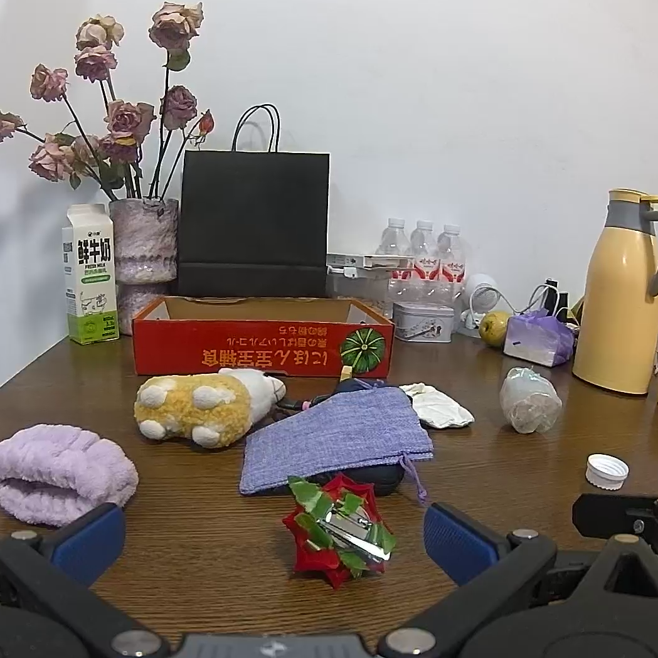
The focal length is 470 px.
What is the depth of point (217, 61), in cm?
74.7
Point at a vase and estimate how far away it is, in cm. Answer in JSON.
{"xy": [143, 223], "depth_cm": 72.3}
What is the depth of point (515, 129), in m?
0.83
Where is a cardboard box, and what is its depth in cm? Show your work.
Position in the image: (181, 337)
Edge pixels: (133, 335), (392, 338)
Apparent size = √((392 - 133)² + (338 - 335)²) = 259 px
True size ≈ 32.2 cm
Distance = focal length × true size / apparent size = 470 × 32.2 / 259 = 58.4 cm
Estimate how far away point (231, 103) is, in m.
0.78
